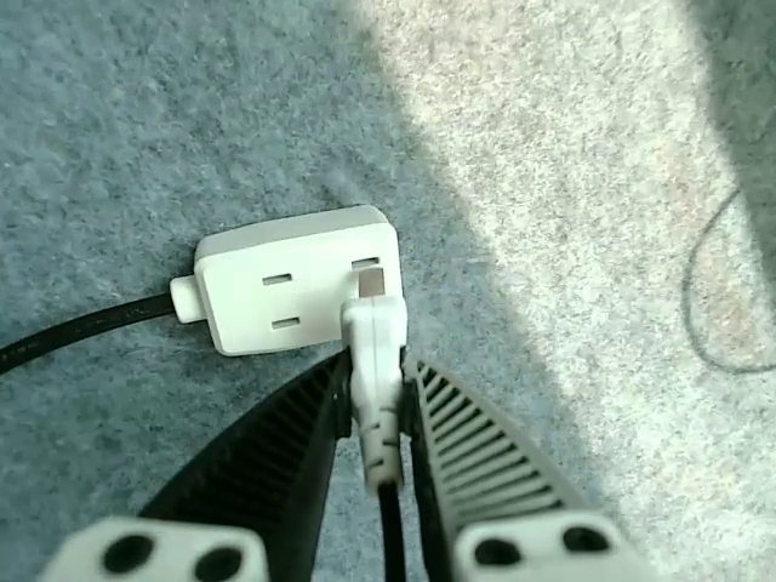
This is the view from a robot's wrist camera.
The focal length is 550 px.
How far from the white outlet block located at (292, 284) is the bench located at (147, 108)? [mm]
~53 millimeters
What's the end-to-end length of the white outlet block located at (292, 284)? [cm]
I make the white outlet block located at (292, 284) about 5.8 centimeters.
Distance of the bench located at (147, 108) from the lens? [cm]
Roughly 12.9 centimeters from the viewpoint.
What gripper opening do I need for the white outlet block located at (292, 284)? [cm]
Something like 3.4 centimeters.
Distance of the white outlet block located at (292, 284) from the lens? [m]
It's roughly 0.135 meters from the lens.
